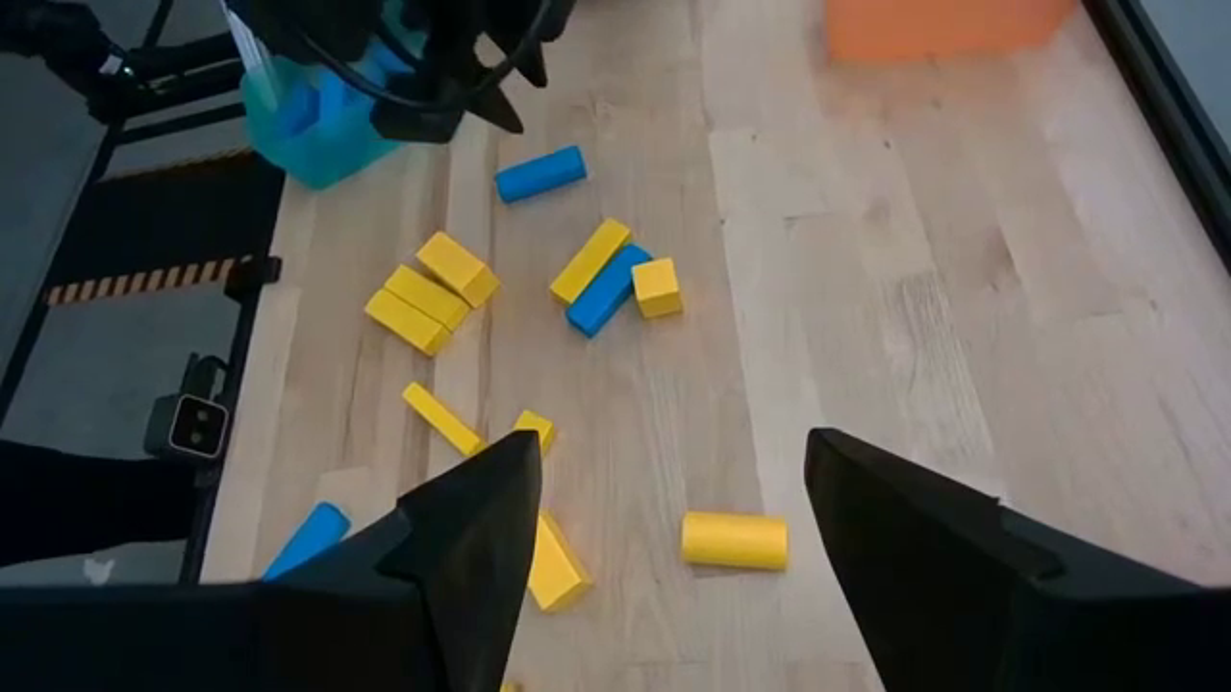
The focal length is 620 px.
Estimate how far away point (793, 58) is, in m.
0.532
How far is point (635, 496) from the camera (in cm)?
41.0
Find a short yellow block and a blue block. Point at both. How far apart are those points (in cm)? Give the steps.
Short yellow block: pixel (404, 320), depth ≈ 49.6 cm
Blue block: pixel (608, 289), depth ≈ 46.2 cm
Difference in the image plane ≈ 16.4 cm
Depth difference = 49.6 - 46.2 = 3.4 cm
Distance = √(difference in the image plane² + depth difference²) = √(16.4² + 3.4²) = 16.7 cm
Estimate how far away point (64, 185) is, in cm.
212.0
